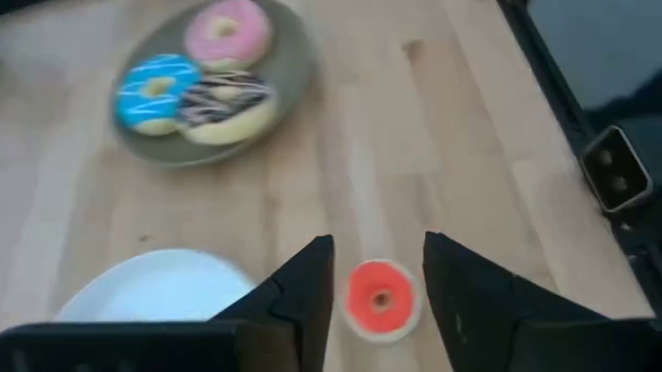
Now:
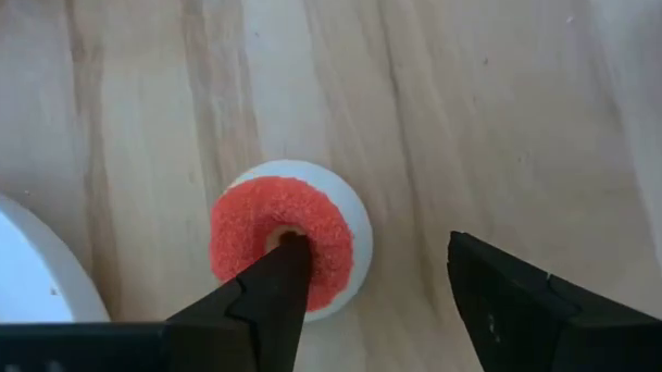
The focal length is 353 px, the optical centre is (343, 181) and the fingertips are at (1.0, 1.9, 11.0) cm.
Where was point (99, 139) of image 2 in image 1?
[274, 243]
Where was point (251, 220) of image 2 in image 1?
[364, 285]
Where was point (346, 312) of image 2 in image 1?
[406, 340]
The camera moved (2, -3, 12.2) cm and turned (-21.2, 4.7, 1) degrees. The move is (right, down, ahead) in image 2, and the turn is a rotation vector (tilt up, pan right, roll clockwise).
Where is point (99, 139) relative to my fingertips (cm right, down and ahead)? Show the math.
Same point in image 1: (274, 243)
Lens distortion: small
Corrected for the turn = (274, 243) rotated by (21.2, -4.7, -1) degrees = (243, 112)
Parallax in x = 243 - 99 = 144 px
Pixels from centre = 243 - 343 = -100 px
Depth = (focal length * move right - pixels from centre * move ahead) / parallax = (353 * 2 - (-100) * 12.2) / 144 = (706 - (-1220)) / 144 = 1926 / 144 = 13.4 cm
Right of the camera = (x - centre x) * depth / focal length = (99 - 343) * 13.4 / 353 = -9.3 cm
Down from the camera = (y - centre y) * depth / focal length = (139 - 181) * 13.4 / 353 = -1.6 cm
Offset = (right, down, depth) - fingertips = (-9.3, -1.6, 13.4) - (1.0, 1.9, 11.0) = (-10.3, -3.5, 2.4) cm
Between the fingers? no
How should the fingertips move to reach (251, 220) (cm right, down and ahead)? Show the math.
Same point in image 1: (364, 285)
Lens distortion: small
Corrected for the turn = (364, 285) rotated by (21.2, -4.7, -1) degrees = (335, 151)
Parallax in x = 335 - 251 = 84 px
Pixels from centre = 335 - 343 = -8 px
Depth = (focal length * move right - pixels from centre * move ahead) / parallax = (353 * 2 - (-8) * 12.2) / 84 = (706 - (-97.6)) / 84 = 803.6 / 84 = 9.6 cm
Right of the camera = (x - centre x) * depth / focal length = (251 - 343) * 9.6 / 353 = -2.5 cm
Down from the camera = (y - centre y) * depth / focal length = (220 - 181) * 9.6 / 353 = 1.1 cm
Offset = (right, down, depth) - fingertips = (-2.5, 1.1, 9.6) - (1.0, 1.9, 11.0) = (-3.5, -0.8, -1.4) cm
Between the fingers? maybe
